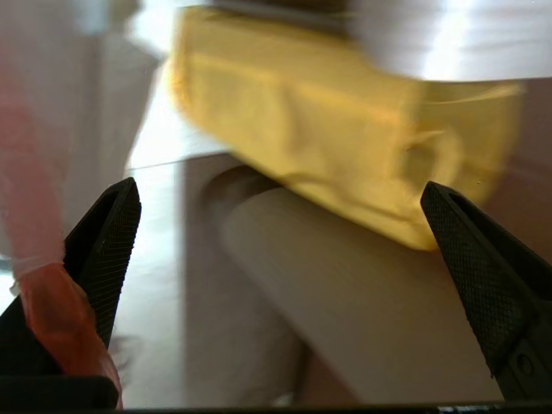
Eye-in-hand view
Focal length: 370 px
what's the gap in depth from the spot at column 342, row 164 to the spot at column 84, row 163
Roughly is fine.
118 mm
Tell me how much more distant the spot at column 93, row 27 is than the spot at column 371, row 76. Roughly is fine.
131 mm
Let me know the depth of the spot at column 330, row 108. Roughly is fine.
348 mm
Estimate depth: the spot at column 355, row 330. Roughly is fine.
412 mm
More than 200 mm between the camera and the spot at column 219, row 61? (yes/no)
yes
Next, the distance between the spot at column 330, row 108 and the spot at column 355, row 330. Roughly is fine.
238 mm
